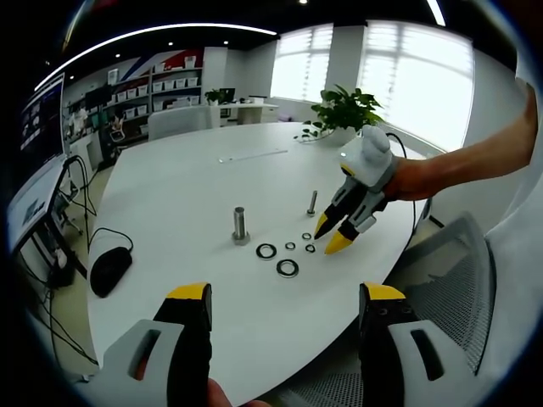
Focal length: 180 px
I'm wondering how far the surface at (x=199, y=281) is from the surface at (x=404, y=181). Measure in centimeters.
Roughly 34.3 centimeters
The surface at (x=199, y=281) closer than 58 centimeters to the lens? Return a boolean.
True
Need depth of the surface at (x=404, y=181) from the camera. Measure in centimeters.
Roughly 22.1 centimeters
